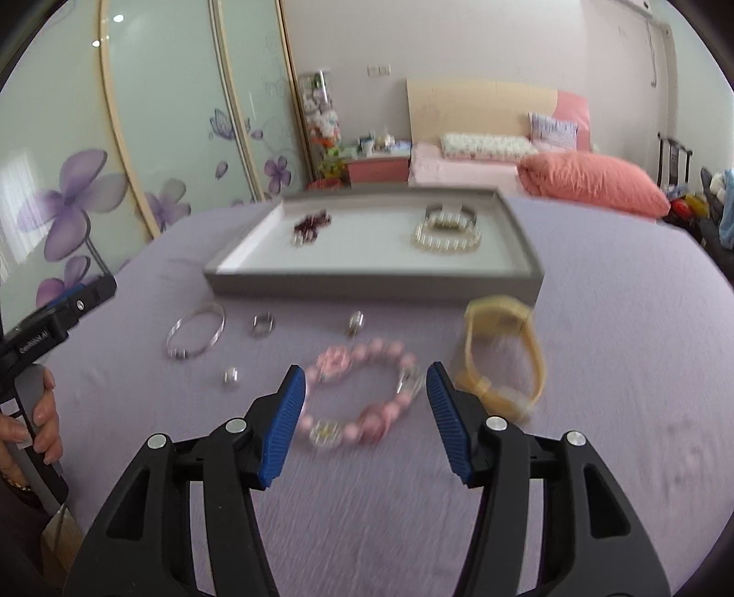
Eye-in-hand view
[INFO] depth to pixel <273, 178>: 67.3 inches
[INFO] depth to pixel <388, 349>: 8.0 inches
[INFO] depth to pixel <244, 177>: 56.9 inches
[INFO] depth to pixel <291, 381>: 4.0 inches
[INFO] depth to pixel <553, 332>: 7.5 inches
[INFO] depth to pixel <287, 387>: 3.9 inches
